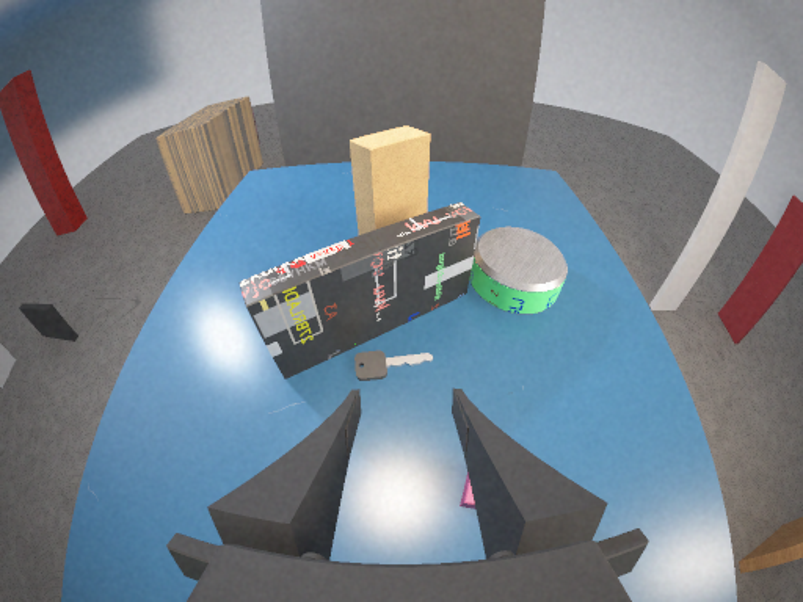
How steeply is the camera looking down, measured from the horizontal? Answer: 47 deg
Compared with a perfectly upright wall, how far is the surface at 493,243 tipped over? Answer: 90 deg
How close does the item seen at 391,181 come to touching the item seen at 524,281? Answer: 0.048 metres
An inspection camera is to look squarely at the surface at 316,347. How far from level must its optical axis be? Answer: 0 deg
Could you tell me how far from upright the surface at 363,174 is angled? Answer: 0 deg
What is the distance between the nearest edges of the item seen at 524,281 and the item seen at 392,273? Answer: 0.007 metres
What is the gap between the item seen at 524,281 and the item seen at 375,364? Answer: 0.070 metres
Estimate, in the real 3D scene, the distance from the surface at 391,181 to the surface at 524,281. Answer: 0.127 metres
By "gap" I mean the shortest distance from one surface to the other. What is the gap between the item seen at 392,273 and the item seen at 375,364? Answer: 0.008 metres
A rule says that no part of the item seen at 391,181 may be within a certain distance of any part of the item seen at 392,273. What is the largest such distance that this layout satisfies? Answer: 0.037 metres
